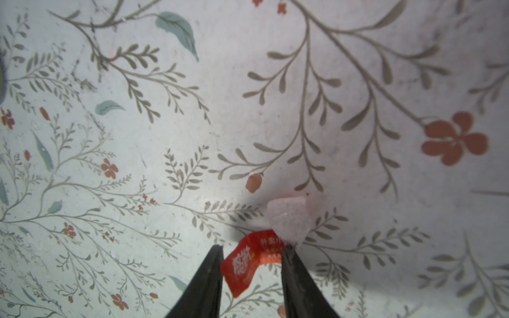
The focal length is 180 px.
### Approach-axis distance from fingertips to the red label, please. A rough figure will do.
6 mm

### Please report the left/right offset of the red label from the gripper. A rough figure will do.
Right 2 mm

